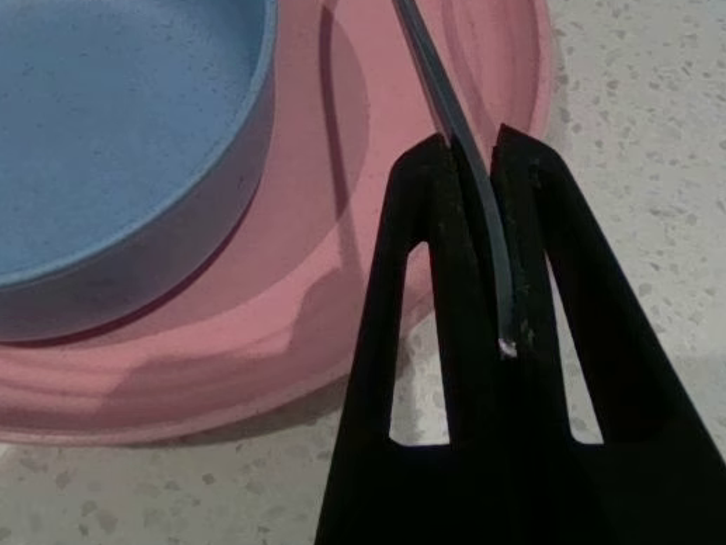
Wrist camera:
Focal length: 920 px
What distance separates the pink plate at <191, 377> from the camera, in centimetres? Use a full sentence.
The distance from the camera to the pink plate at <191, 377> is 21.5 centimetres.
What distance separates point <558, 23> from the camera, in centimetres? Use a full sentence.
The distance from the camera to point <558, 23> is 26.9 centimetres.
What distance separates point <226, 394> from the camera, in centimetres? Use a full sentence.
The distance from the camera to point <226, 394> is 20.4 centimetres.
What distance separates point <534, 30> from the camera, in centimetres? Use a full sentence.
The distance from the camera to point <534, 30> is 22.8 centimetres.
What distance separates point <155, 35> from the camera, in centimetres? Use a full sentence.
The distance from the camera to point <155, 35> is 24.1 centimetres.
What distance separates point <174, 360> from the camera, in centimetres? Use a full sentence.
The distance from the camera to point <174, 360> is 21.9 centimetres.
